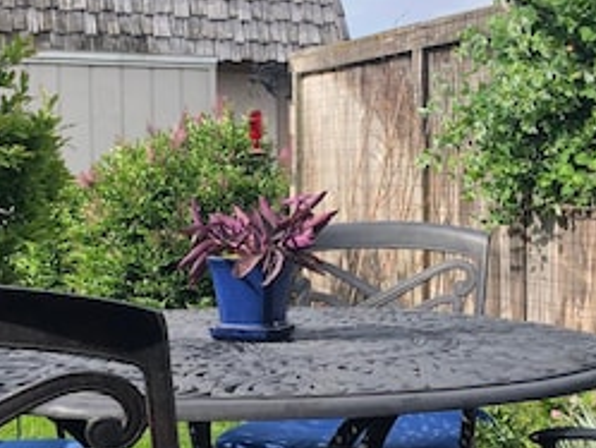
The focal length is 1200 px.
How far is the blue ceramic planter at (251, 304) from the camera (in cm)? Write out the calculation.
Edges: (207, 270), (295, 270)
Real span ≈ 15.9 cm
Span in the image = 295 − 207 = 88 px
Depth = focal length × real span / span in the image = 1200 × 15.9 / 88 = 216.8 cm
